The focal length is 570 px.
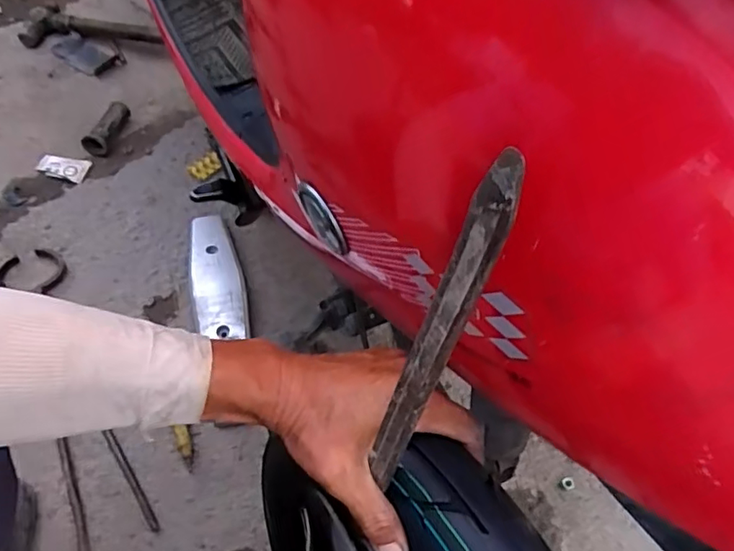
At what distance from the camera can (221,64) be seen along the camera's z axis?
2.199 ft

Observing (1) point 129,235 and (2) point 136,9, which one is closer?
(1) point 129,235

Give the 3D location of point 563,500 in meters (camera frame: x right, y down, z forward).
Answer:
(0.254, 0.290, 0.742)

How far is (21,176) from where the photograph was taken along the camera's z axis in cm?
97.1

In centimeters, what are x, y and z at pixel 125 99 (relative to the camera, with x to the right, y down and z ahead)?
(-46.7, -34.2, 111.4)

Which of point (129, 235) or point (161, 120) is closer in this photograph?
point (129, 235)

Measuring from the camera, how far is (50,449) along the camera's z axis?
28.18 inches

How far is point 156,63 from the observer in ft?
3.920

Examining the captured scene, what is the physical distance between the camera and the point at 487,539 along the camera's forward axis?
306mm

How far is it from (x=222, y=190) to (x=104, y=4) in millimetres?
880

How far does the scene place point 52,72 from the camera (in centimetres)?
111.9

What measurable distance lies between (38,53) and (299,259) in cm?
74.0

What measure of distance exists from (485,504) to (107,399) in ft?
0.712

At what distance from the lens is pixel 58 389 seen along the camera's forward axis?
0.303 meters

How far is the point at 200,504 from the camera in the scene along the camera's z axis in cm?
69.9

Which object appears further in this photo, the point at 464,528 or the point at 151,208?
the point at 151,208

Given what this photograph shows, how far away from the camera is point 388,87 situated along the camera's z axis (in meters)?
0.460

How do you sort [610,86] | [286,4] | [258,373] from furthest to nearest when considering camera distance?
[286,4] → [258,373] → [610,86]

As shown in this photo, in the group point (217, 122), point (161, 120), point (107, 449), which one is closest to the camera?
point (217, 122)

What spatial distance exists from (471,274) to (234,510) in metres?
0.586

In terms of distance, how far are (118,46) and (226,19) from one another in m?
0.559

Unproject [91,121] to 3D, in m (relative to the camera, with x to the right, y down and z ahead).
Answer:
(-0.488, -0.273, 1.018)

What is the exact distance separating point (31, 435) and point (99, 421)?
3.4 centimetres
